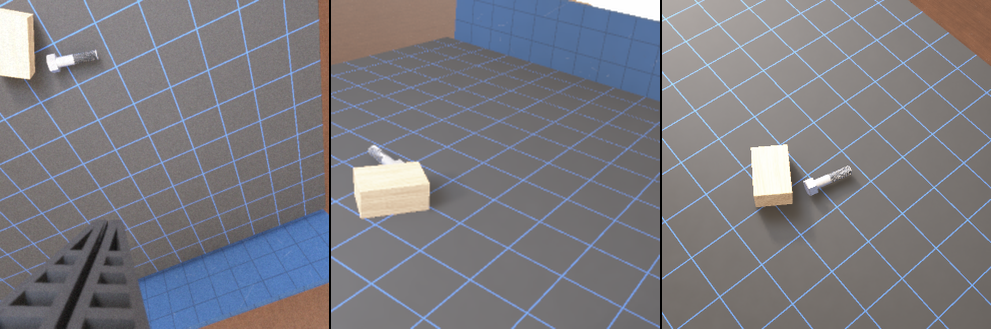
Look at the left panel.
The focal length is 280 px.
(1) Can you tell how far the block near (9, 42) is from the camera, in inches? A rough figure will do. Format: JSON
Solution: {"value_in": 12}
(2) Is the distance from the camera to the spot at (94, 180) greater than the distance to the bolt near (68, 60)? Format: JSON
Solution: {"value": true}
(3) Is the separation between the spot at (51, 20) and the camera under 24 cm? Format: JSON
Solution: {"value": false}
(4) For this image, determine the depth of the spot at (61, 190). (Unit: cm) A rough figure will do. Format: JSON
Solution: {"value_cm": 46}
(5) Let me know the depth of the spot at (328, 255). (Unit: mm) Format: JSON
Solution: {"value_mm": 569}
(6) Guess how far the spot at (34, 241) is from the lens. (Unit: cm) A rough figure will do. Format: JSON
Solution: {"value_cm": 51}
